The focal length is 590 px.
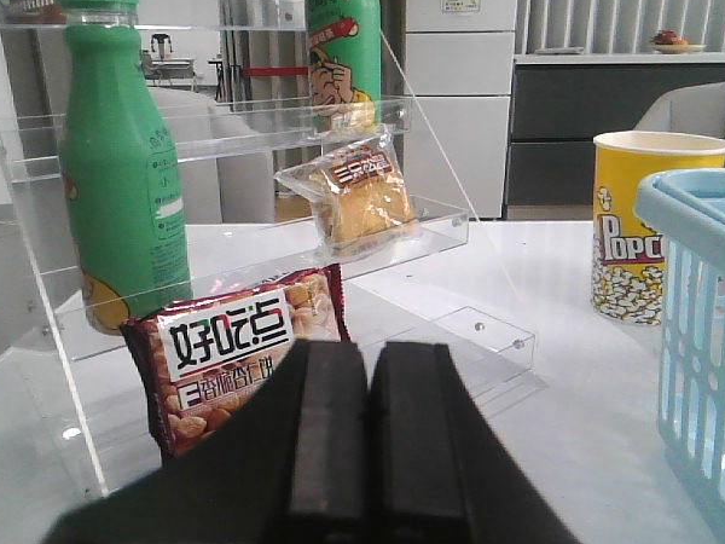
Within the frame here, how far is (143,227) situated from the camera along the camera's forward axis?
352mm

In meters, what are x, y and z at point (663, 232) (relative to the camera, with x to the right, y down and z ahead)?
(0.165, -0.022, 0.324)

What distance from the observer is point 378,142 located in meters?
0.499

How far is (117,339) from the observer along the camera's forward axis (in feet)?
1.213

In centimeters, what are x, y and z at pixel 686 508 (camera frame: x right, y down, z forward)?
(19.7, 14.3, 36.6)

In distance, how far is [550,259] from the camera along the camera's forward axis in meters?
0.770

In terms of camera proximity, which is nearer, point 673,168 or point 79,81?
point 79,81

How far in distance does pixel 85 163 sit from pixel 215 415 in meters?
0.160

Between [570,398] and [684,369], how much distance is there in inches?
4.96

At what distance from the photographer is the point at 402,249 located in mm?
494

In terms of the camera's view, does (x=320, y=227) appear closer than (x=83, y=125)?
No

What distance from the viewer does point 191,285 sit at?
0.378m

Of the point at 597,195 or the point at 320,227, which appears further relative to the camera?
the point at 597,195

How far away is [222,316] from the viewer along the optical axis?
0.354m

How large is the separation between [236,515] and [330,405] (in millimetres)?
28

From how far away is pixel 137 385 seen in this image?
1.659 feet

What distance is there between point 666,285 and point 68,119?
14.70 inches
